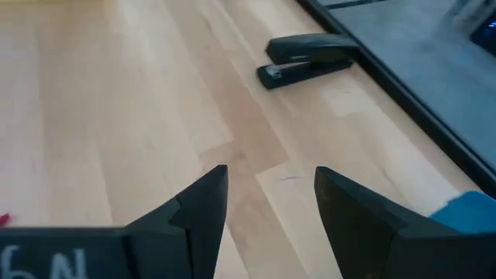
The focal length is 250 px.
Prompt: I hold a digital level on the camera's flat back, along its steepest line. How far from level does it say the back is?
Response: 35°

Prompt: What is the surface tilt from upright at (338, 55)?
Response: 4°

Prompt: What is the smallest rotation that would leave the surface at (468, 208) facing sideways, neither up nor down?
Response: 13°

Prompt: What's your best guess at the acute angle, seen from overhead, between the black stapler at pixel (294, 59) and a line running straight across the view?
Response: 23°

